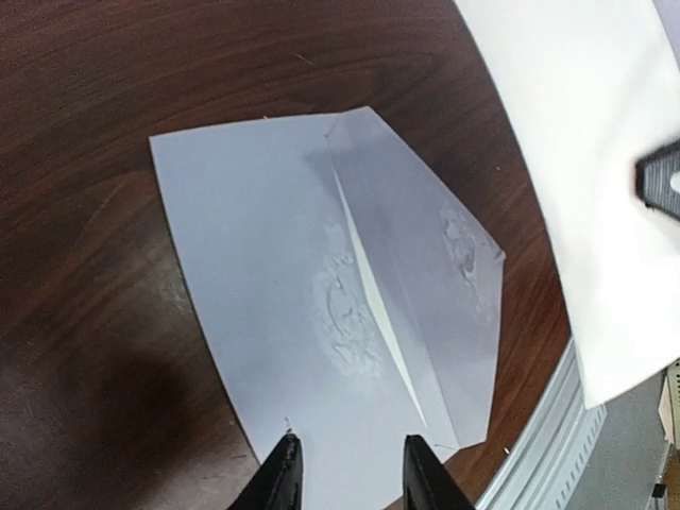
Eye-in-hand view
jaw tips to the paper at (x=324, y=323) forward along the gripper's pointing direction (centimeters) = 8.1
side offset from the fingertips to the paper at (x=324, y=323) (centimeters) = left 1.4
